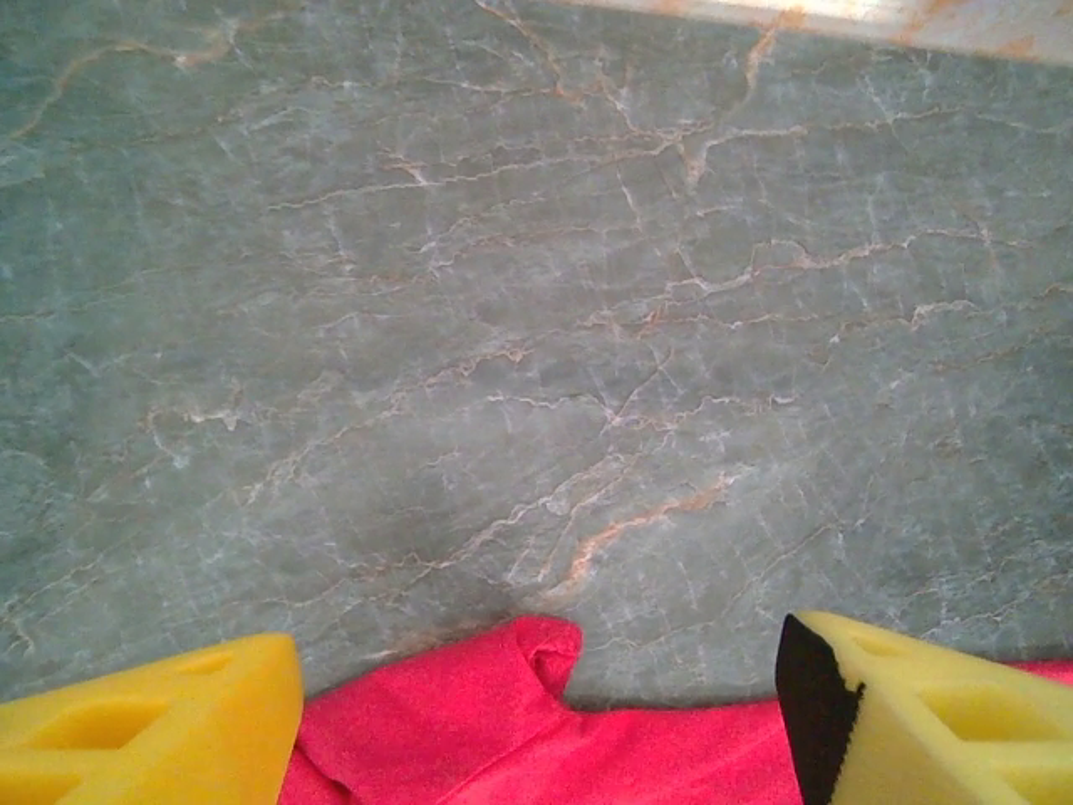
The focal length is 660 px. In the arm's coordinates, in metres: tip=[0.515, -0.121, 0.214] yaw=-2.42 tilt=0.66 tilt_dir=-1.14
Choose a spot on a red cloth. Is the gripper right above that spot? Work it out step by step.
Red cloth: at (463, 721)
Going straight down, the gripper lands at: (444, 564)
Error right in the image ≈ 0.007 m
Error up in the image ≈ -0.061 m
Image right, in the arm's axes = (cos(yaw), sin(yaw)) = (cos(-2.42), sin(-2.42)) = (-0.751, -0.661)
Image up, in the arm's axes = (-sin(yaw), cos(yaw)) = (0.661, -0.751)
Move = error right * image right + error up * image up = 0.007 * (-0.751, -0.661) + (-0.061) * (0.661, -0.751) = (-0.046, 0.041) m
New position = tip + move = (0.515, -0.121) + (-0.046, 0.041) = (0.469, -0.080) m
Distance to move = sqrt((-0.046)^2 + 0.041^2) = 0.062 m
Lined up (within 0.02 m)? 0.062 >= 0.02, so no
